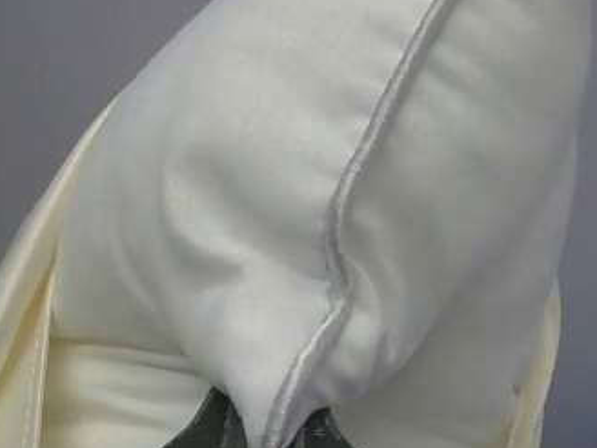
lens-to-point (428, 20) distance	12.5 centimetres
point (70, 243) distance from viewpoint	14.8 centimetres
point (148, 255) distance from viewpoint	13.3 centimetres
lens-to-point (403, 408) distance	15.1 centimetres
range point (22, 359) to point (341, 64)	9.4 centimetres
